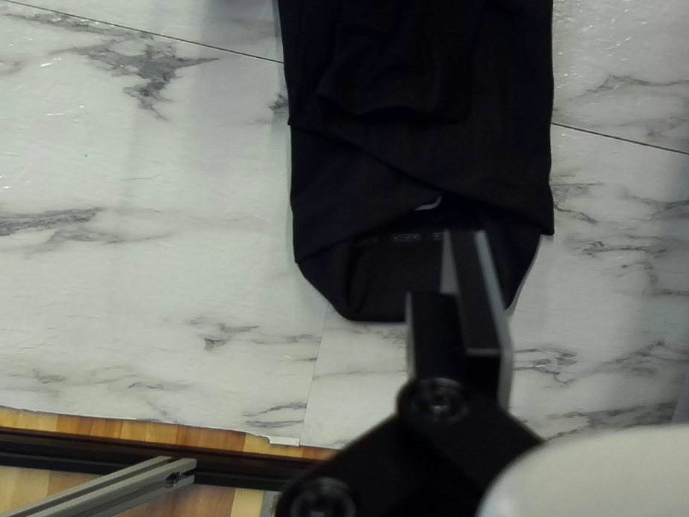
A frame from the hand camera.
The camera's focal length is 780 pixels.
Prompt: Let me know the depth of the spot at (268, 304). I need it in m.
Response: Its depth is about 0.570 m.

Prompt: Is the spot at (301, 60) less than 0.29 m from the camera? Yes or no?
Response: no

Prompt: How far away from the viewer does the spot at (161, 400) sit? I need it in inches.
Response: Looks like 22.7 in.

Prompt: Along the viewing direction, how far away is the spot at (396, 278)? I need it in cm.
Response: Maybe 56.7 cm.

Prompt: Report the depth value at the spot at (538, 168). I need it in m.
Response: About 0.556 m from the camera.

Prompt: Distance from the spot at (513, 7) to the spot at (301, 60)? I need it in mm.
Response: It's about 149 mm.

